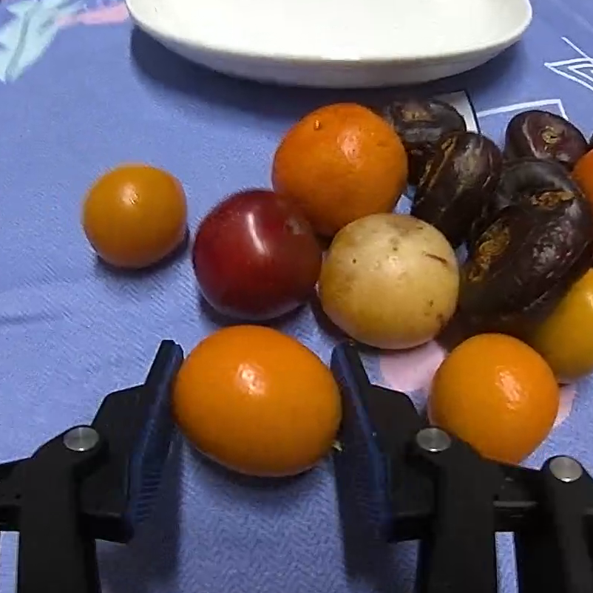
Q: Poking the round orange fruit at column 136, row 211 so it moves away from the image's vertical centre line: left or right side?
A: Right.
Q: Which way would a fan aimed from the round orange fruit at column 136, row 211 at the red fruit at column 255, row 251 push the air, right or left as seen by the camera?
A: Right.
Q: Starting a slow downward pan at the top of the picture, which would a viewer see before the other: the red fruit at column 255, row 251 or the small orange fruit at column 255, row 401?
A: The red fruit.
